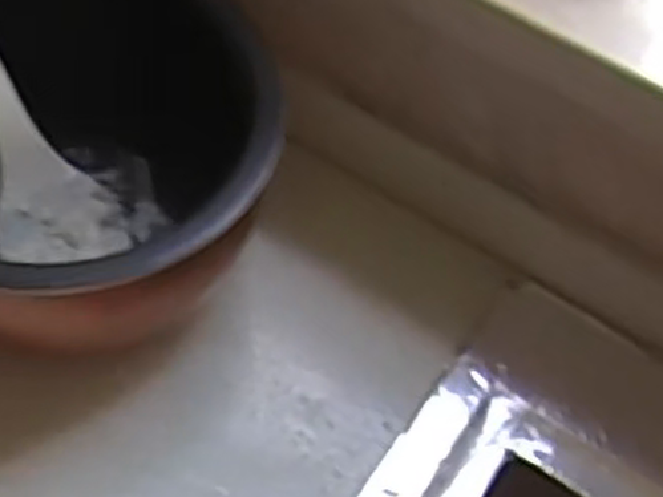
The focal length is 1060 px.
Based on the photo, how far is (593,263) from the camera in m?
0.586

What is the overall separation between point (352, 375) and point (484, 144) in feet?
0.467

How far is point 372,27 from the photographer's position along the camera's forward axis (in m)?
0.558

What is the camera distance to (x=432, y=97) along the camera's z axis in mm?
573

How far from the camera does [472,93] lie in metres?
0.555

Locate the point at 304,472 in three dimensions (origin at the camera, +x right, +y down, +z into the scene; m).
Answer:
(-0.013, 0.112, 0.524)

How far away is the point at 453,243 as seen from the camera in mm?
607

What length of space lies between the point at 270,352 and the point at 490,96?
0.173 m

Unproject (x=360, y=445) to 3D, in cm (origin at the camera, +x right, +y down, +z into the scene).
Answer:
(1.4, 10.0, 53.5)

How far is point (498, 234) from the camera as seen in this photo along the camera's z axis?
60.0 cm

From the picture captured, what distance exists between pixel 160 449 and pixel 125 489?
0.026 m

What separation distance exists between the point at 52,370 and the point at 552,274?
0.276 meters

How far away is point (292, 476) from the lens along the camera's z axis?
0.522 m

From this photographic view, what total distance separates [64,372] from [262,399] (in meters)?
0.103

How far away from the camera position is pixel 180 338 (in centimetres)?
54.7

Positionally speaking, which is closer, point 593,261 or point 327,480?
point 327,480

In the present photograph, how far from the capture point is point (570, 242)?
1.924 ft

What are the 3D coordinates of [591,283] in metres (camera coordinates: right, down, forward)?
(0.141, 0.020, 0.591)

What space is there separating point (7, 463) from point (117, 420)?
0.058 m
